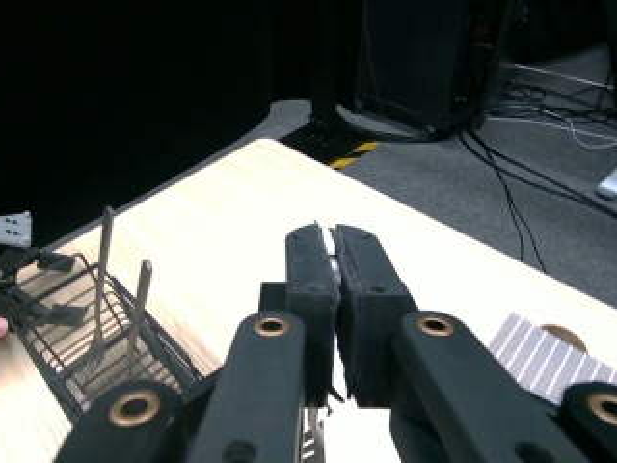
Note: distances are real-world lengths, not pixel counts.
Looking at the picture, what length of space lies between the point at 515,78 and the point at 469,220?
1.195 meters

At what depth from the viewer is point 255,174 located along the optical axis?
26.87 inches

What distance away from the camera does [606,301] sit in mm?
1240

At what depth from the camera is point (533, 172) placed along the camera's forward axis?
168.8 centimetres

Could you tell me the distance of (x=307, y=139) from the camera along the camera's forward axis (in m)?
1.885

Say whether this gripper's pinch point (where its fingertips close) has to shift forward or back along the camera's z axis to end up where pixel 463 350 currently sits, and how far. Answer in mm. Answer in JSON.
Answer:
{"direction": "back", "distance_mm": 48}

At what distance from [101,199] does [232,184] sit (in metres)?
0.863

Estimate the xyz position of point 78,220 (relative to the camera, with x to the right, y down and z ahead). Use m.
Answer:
(-0.734, -0.033, 1.298)

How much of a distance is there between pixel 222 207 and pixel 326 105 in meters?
1.237

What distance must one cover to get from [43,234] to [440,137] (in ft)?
5.221

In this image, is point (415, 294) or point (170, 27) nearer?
point (415, 294)

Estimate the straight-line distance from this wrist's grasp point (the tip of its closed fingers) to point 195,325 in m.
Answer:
0.395

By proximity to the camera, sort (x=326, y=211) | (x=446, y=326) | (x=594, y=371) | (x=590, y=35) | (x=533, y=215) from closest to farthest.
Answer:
(x=446, y=326), (x=594, y=371), (x=326, y=211), (x=533, y=215), (x=590, y=35)

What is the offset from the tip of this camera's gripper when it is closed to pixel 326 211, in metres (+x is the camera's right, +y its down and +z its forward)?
(0.022, -0.036, 0.496)

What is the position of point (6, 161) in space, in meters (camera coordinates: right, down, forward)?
(-0.790, -0.184, 1.054)

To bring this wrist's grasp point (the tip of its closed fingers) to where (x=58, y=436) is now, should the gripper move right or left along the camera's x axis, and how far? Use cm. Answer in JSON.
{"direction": "left", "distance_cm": 24.0}

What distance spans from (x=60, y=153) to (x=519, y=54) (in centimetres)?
216.0

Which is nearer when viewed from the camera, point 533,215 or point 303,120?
point 533,215

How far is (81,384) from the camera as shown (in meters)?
0.408

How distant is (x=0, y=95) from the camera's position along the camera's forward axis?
978mm

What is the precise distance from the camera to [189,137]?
1503 mm

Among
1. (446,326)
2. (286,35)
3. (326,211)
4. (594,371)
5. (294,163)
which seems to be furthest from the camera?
(286,35)

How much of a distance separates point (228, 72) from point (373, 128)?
74.9cm

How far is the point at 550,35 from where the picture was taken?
2039 millimetres

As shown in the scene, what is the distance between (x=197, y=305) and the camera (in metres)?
0.492

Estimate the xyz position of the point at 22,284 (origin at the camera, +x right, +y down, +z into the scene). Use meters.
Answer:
(-0.363, 0.067, 0.513)

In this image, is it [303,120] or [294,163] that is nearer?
[294,163]
